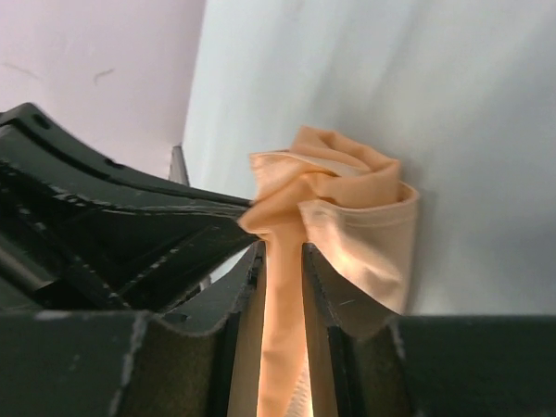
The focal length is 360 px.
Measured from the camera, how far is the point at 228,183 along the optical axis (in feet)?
1.25

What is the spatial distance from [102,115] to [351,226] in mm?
514

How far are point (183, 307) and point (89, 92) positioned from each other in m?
0.53

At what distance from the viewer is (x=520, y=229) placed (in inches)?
4.67

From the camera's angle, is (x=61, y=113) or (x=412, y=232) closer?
(x=412, y=232)

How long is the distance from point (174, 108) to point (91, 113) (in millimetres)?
120

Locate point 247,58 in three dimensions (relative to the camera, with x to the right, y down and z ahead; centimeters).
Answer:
(-2.7, -13.6, 32.7)

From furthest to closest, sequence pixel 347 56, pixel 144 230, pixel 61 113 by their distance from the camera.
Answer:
pixel 61 113 → pixel 347 56 → pixel 144 230

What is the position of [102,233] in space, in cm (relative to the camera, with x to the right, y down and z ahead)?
(-7.3, 1.0, 15.2)

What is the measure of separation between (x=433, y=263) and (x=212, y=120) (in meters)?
0.34

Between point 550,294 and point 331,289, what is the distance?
0.245ft

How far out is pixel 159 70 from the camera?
1.707ft

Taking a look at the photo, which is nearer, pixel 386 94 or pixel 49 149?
pixel 49 149

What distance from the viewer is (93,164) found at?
0.517 feet

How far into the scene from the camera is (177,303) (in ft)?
0.60

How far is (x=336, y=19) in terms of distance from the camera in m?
0.21

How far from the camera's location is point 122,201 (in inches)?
5.98

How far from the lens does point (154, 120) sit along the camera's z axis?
22.77 inches

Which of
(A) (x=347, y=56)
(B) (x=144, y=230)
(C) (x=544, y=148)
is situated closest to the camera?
(C) (x=544, y=148)

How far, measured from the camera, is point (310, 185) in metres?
0.17

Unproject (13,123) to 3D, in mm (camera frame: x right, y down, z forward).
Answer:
(-102, -33, 141)

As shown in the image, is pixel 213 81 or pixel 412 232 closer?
pixel 412 232

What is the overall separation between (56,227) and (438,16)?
0.17 meters
